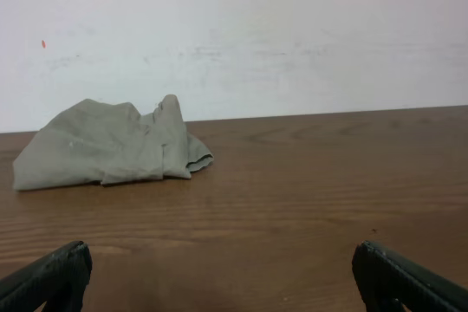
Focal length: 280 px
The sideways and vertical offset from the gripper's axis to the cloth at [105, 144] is 18.5 cm to the left and 10.2 cm down.
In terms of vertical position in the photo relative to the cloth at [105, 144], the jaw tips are further down.
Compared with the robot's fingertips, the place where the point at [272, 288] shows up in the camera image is lower.
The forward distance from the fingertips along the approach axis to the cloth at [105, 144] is 32.8 cm.
